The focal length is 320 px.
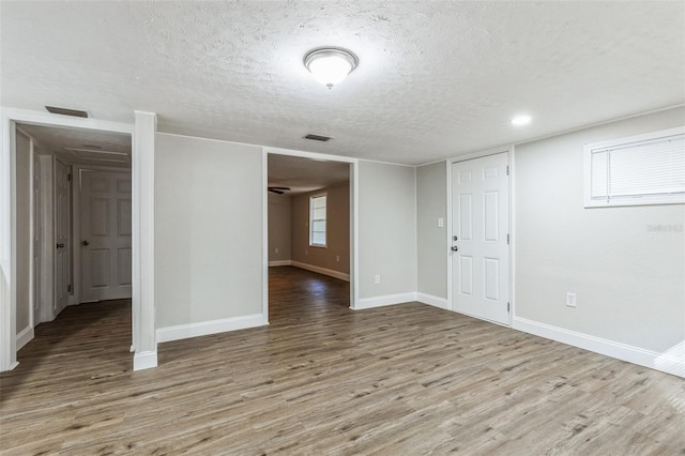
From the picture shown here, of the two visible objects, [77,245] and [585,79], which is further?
[77,245]

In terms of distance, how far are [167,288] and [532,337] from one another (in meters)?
4.11

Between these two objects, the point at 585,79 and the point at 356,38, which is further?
the point at 585,79

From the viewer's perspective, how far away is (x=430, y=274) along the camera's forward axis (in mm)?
5148

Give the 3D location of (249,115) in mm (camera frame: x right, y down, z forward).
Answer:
(-846, -1031, 2930)

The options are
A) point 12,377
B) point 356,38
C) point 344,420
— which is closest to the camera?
point 356,38

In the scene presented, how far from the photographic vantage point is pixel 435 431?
197 cm

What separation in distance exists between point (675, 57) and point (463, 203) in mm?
2770

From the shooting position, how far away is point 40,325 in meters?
3.97

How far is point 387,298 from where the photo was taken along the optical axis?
16.8 feet

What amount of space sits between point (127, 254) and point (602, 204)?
676 centimetres

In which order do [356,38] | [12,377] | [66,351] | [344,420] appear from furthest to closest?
[66,351], [12,377], [344,420], [356,38]

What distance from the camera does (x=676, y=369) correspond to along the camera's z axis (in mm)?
2662

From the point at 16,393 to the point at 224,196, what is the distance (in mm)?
2391

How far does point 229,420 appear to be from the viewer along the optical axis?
6.82ft

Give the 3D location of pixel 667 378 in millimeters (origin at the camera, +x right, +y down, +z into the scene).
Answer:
(2664, 1233, 2631)

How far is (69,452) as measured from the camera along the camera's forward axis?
1.77 meters

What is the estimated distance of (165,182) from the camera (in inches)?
138

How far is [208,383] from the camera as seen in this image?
2.56 metres

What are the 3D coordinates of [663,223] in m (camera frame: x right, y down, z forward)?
(2.79, -0.04, 2.79)

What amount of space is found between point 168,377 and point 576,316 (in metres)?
3.98

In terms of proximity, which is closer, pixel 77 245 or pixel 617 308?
pixel 617 308

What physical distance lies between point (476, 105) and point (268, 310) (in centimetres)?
351
